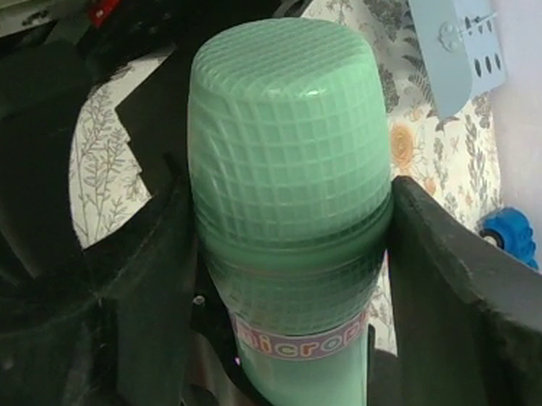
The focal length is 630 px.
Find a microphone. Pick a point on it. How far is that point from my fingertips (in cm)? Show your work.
Where the fingertips would meet: pixel (292, 189), depth ≈ 14.9 cm
Microphone: pixel (287, 125), depth ≈ 10.8 cm
Forward = object depth - fingertip depth = 10.8 - 14.9 = -4.1 cm
Right of the fingertips ≈ -0.1 cm
Down from the fingertips ≈ -1.6 cm
Straight-line distance = sqrt(forward^2 + right^2 + down^2) = sqrt((-4.1)^2 + (-0.1)^2 + (-1.6)^2) = 4.4 cm
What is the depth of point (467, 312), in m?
0.07
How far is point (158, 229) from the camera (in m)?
0.10
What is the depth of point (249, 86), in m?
0.11
